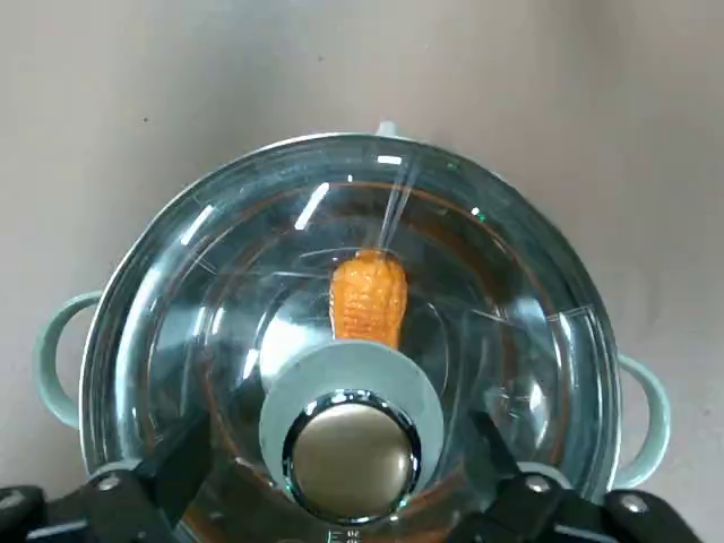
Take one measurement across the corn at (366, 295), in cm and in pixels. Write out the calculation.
Actual size ≈ 3.8 cm
Opposite edges: (330, 289), (406, 302)
Apparent size = √((406 - 330)² + (302 - 289)²) = 77 px
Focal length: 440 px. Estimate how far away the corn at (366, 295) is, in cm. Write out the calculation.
Distance from the camera = focal length · actual size / apparent size = 440 · 3.8 / 77 = 21.7 cm
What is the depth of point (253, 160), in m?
0.186
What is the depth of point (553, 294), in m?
0.189
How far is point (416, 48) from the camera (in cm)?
33.3
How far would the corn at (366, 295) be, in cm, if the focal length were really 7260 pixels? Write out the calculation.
Distance from the camera = focal length · actual size / apparent size = 7260 · 3.8 / 77 = 358.3 cm
